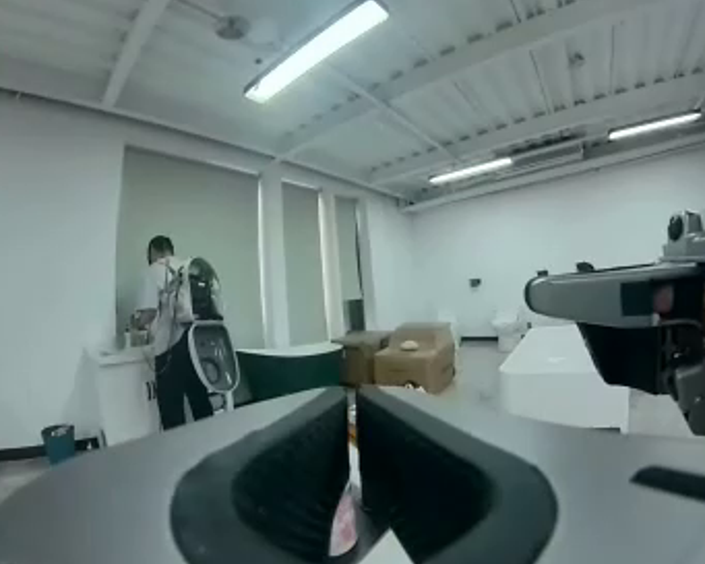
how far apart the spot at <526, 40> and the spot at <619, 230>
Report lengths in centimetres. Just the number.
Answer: 329.9
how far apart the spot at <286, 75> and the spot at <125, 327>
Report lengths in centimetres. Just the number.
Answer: 225.4
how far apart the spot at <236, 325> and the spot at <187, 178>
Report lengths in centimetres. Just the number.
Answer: 151.7
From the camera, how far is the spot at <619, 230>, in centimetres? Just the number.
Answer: 352.0
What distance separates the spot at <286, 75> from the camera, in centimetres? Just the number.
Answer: 166.4
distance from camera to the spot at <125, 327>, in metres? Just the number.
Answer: 2.163
